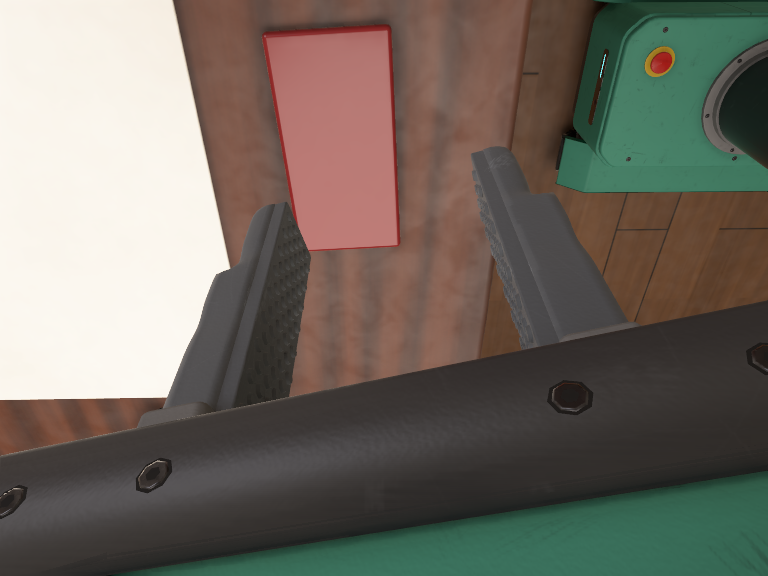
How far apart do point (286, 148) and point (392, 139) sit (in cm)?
8.2

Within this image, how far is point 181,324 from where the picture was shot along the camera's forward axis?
52.8cm

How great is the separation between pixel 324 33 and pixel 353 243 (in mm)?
170

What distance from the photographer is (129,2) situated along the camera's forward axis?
0.36 metres

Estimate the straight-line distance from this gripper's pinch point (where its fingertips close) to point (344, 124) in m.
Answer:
0.28

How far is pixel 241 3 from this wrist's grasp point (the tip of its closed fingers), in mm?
288

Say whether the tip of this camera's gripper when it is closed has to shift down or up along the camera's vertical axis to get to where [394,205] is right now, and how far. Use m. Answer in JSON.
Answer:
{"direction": "up", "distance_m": 0.046}

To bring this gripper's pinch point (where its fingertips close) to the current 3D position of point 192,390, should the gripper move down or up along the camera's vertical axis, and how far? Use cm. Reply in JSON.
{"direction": "down", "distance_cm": 4.1}

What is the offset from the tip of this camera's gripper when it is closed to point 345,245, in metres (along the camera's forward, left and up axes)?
(0.319, 0.034, 0.015)

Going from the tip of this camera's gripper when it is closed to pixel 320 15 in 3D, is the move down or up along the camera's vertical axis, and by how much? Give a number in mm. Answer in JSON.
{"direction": "up", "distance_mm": 164}

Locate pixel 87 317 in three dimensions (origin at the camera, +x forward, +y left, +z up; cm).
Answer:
(52.1, 28.7, -2.9)

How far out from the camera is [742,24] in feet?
2.78

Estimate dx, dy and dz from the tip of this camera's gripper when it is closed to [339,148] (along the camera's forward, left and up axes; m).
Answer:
(0.266, 0.035, 0.086)

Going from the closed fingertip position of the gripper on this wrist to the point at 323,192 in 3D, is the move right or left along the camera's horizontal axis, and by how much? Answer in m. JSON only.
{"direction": "left", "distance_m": 0.050}

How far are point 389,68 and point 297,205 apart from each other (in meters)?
0.13

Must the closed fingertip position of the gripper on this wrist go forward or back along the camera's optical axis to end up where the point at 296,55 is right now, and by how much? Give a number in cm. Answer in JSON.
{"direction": "forward", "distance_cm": 22.5}

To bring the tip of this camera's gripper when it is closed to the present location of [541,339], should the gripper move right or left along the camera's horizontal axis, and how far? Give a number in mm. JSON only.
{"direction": "right", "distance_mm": 24}

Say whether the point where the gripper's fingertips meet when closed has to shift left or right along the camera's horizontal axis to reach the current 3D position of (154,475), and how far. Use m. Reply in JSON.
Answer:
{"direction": "left", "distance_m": 0.029}

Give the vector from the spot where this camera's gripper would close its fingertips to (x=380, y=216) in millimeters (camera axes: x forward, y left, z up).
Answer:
(303, 3, 38)

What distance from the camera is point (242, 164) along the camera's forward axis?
43.2 centimetres
